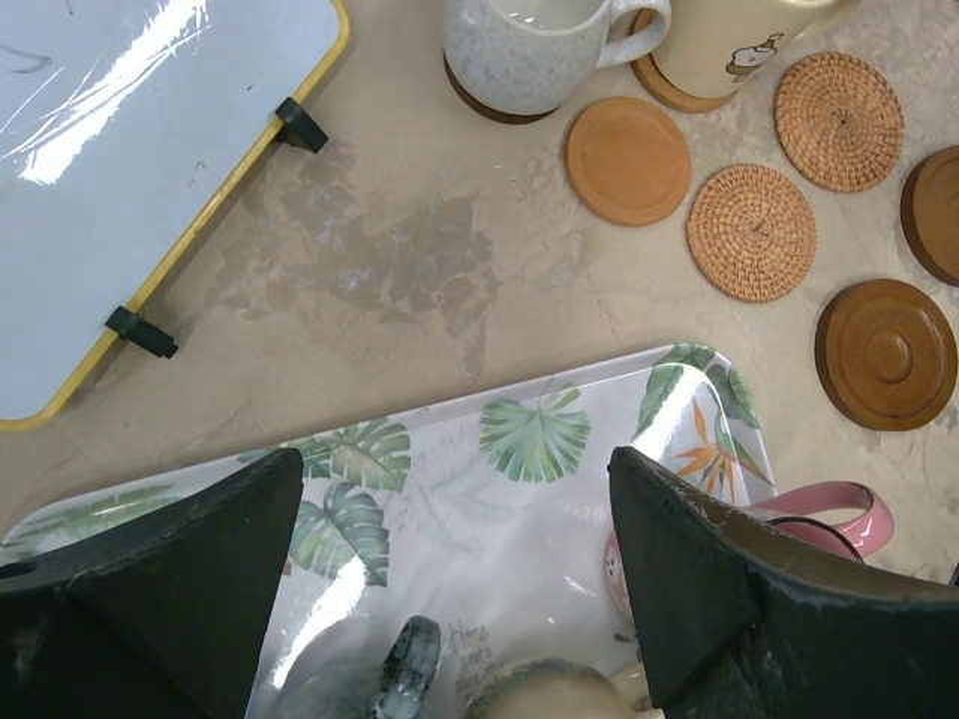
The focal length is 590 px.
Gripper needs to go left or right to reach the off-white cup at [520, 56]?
right
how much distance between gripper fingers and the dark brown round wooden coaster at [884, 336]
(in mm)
about 398 millimetres
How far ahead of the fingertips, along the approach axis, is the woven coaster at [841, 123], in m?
about 0.337 metres
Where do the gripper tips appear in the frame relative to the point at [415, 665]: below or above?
above
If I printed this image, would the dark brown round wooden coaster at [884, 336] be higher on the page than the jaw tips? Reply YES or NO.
YES
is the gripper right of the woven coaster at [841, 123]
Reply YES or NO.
NO
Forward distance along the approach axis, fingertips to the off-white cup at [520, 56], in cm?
about 24.8 centimetres
